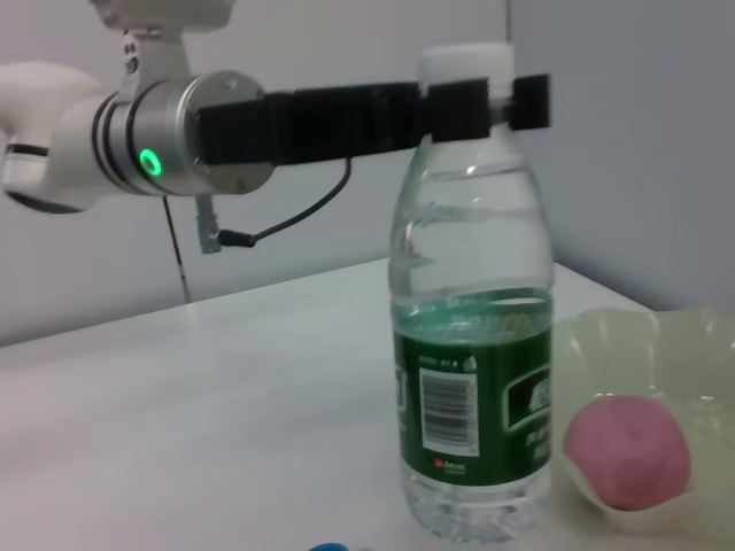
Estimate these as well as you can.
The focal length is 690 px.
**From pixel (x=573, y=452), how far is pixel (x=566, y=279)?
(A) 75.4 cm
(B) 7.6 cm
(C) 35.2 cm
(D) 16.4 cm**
C

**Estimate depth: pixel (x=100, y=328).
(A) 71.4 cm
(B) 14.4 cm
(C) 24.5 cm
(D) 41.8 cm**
A

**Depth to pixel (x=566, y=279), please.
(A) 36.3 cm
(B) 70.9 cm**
B

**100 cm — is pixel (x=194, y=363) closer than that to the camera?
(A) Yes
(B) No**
A

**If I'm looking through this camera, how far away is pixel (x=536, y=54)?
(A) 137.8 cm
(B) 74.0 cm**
B

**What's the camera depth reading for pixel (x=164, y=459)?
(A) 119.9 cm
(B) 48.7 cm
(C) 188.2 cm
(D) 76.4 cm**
B

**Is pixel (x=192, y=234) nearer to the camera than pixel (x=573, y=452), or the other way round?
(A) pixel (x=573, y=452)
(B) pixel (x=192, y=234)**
A

